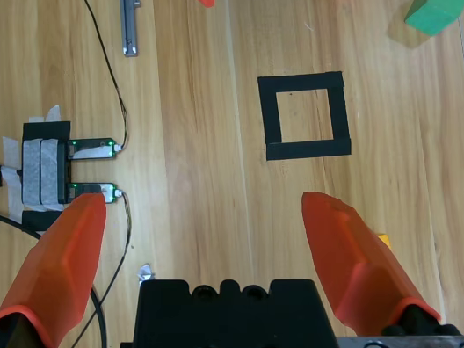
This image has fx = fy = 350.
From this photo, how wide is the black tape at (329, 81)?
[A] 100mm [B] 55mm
A
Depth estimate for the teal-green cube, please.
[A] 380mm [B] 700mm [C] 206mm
A
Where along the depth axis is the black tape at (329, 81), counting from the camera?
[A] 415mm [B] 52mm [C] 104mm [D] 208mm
A
